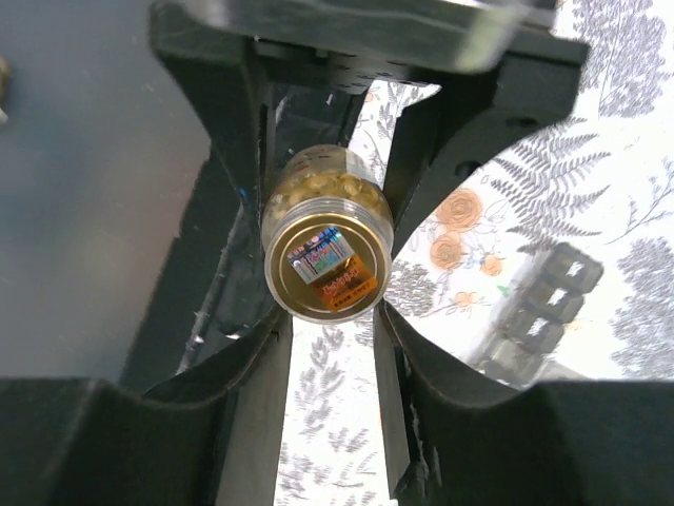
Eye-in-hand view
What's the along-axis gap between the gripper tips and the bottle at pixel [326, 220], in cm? 0.8 cm.
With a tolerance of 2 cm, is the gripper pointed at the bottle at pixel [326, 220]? Nope.
